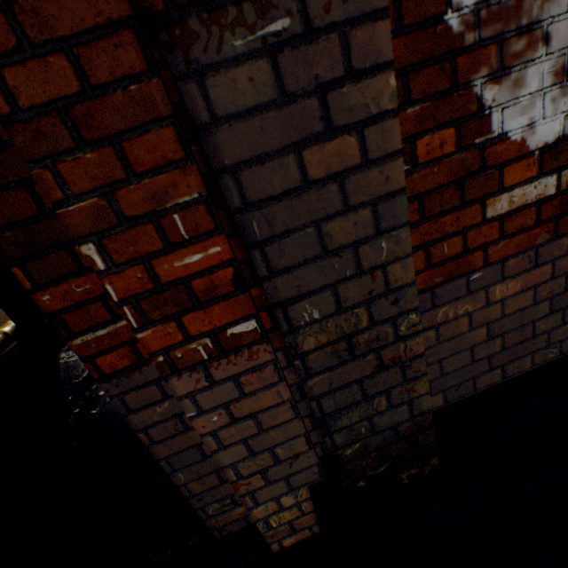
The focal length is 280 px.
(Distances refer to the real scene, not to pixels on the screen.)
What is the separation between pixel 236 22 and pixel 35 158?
0.53 metres

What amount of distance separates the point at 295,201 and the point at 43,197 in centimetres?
72

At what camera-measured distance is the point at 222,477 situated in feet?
4.33

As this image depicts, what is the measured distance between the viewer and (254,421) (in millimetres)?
1037

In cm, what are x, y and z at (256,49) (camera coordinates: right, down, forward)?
(-5, -47, 57)

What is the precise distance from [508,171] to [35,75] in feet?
4.52

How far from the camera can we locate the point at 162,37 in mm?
533

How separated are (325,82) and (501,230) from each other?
91 centimetres

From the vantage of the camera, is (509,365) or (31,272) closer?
(31,272)

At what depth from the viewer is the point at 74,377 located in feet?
14.9

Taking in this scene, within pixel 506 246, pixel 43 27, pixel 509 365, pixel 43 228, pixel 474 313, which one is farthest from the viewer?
pixel 509 365

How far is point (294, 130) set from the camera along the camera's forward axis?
0.64 metres

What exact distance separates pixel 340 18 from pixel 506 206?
886mm

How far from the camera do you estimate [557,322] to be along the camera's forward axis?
4.32ft

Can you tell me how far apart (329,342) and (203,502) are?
112cm

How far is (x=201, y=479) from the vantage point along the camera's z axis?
130 cm

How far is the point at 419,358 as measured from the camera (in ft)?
3.19

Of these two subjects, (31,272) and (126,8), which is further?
(31,272)

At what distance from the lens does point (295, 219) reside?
0.71 metres

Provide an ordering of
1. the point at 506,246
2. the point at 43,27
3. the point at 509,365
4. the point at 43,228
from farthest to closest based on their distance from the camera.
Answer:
the point at 509,365, the point at 506,246, the point at 43,228, the point at 43,27

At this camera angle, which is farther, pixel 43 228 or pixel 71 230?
pixel 43 228

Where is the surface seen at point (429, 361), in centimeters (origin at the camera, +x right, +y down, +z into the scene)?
(64, 34, 124)

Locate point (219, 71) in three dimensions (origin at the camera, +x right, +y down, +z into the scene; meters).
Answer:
(-0.13, -0.43, 0.57)
